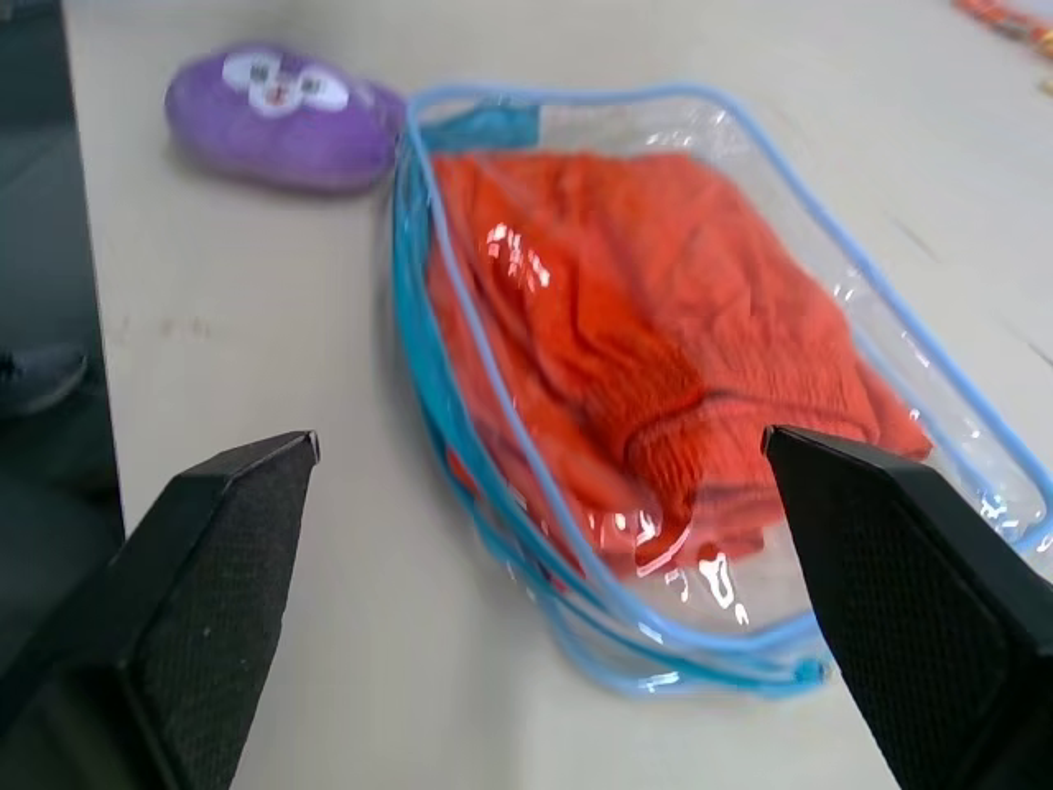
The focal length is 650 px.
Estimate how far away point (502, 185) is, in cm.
25.6
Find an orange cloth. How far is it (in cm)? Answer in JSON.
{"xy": [655, 328], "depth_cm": 22.1}
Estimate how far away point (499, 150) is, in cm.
28.8
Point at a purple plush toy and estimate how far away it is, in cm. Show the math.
Pixel: (269, 114)
Opposite edges: (169, 88), (396, 145)
Span in pixels = √((396 − 169)² + (145 − 88)²) = 234 px
Actual span ≈ 9.1 cm
Depth = focal length × actual span ÷ span in pixels = 650 × 9.1 ÷ 234 = 25.3 cm
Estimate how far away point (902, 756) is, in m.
0.07
